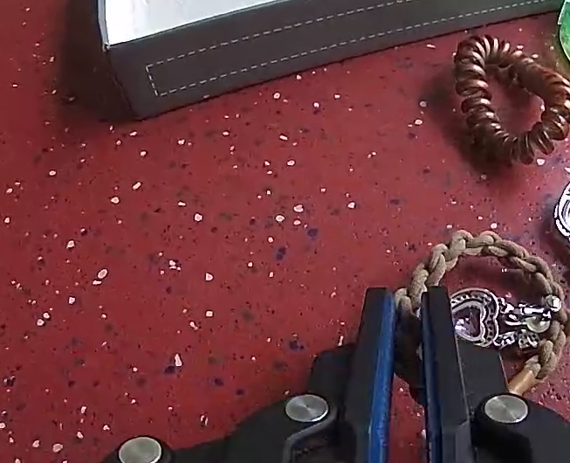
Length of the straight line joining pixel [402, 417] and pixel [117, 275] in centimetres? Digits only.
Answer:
9.7
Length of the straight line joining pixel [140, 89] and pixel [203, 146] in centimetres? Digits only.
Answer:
3.2
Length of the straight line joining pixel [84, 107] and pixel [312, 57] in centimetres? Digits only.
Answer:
9.8
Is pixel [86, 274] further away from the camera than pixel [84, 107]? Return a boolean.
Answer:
False
